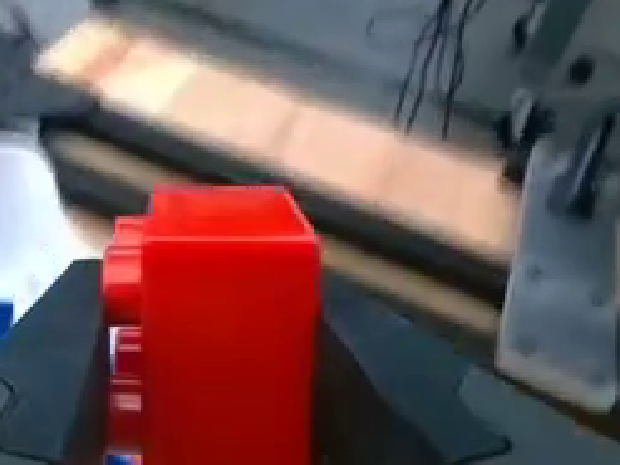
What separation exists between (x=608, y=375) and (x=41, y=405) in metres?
0.371

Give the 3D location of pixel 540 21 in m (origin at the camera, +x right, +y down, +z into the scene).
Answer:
(0.532, -0.506, 2.072)

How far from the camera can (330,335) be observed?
8.8 centimetres

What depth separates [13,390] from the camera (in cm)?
6.7

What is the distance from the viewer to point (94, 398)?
75mm

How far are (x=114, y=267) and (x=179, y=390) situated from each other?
0.016m

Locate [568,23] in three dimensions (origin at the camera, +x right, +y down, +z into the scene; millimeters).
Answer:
(590, -495, 2064)

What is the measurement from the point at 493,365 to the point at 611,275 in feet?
0.301

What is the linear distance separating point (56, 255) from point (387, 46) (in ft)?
6.377

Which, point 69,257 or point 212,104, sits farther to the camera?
point 212,104

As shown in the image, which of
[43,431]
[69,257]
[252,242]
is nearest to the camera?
[43,431]

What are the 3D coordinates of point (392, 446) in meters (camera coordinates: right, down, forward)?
(0.006, 0.018, 0.075)

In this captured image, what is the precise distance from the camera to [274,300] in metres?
0.090

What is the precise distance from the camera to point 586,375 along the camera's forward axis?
0.398 meters

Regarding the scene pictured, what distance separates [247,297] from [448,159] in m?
0.454

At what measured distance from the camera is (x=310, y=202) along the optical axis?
44.7cm

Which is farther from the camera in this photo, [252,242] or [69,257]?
[69,257]

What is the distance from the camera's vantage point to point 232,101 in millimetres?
520

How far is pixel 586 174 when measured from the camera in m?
0.490

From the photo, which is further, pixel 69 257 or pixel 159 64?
pixel 159 64

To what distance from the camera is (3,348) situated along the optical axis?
75 mm

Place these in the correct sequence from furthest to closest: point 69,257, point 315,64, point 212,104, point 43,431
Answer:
point 315,64 → point 212,104 → point 69,257 → point 43,431

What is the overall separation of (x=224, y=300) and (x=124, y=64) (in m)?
0.464
